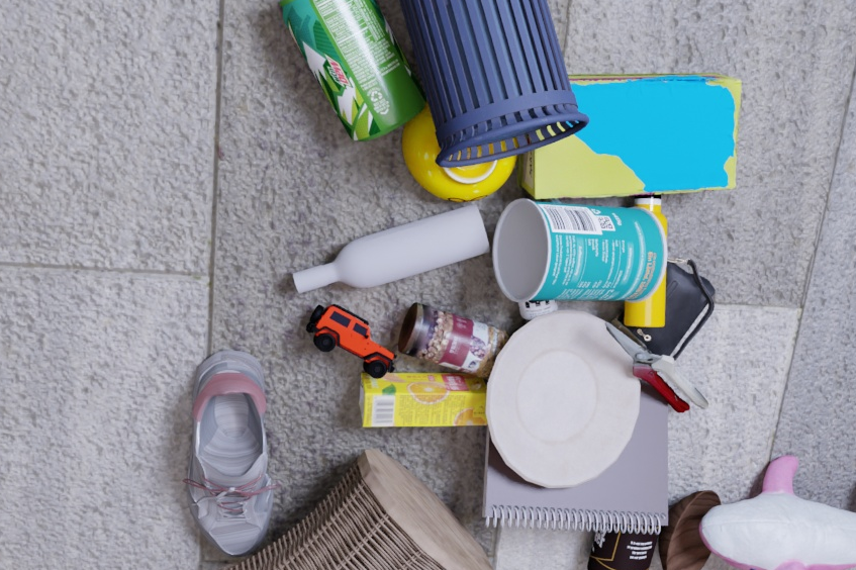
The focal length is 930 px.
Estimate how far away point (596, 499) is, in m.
1.018
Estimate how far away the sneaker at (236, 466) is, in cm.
95.3
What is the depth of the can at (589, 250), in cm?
92.7
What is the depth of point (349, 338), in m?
0.935
